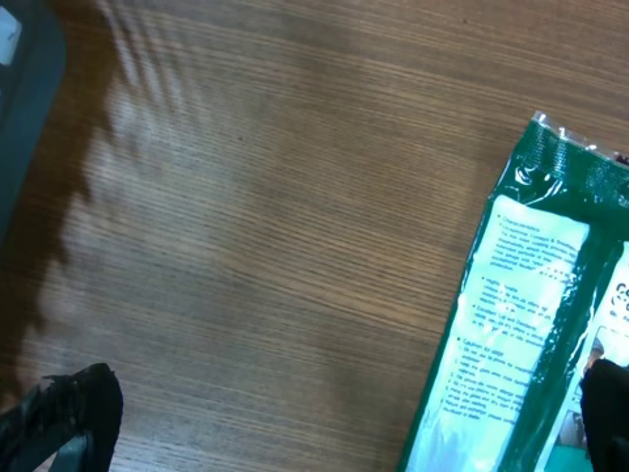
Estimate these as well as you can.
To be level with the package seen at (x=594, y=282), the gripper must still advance 0.12m.
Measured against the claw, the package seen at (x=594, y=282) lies right.
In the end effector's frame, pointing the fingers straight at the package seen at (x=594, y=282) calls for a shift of 0.12m to the right and 0.05m down.
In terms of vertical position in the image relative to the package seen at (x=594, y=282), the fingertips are further down.
